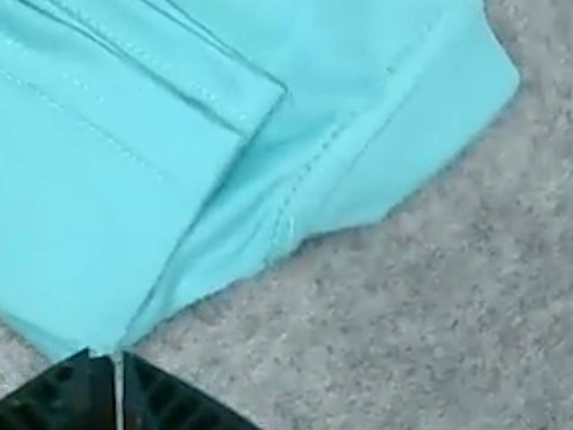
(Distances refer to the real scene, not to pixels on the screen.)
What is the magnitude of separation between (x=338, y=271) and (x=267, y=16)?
0.227ft

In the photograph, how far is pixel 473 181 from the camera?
0.781 ft

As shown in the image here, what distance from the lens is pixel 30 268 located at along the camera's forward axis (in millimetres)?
219

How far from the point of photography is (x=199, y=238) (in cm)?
22.4

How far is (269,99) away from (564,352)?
0.11 metres

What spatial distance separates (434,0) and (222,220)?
0.07 m

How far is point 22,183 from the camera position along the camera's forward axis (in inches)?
8.42

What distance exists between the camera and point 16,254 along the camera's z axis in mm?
218

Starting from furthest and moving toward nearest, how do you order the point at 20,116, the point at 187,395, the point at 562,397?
1. the point at 562,397
2. the point at 20,116
3. the point at 187,395

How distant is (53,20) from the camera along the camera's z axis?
0.20m

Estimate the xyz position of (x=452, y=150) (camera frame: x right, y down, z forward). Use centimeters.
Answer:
(4.2, -1.6, 23.3)

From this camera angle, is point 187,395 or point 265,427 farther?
point 265,427

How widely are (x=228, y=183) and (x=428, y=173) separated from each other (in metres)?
0.05

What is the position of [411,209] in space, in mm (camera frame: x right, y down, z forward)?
(32, -1, 237)

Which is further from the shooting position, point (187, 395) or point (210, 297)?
point (210, 297)

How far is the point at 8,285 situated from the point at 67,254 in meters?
0.02

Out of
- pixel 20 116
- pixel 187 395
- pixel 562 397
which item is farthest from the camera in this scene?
pixel 562 397

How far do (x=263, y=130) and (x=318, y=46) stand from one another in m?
0.02

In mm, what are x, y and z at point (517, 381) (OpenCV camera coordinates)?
(65, 48, 261)

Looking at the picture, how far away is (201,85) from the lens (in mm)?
215

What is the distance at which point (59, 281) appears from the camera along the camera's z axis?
0.728 feet

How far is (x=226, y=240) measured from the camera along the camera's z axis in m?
0.23

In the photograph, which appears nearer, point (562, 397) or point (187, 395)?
point (187, 395)
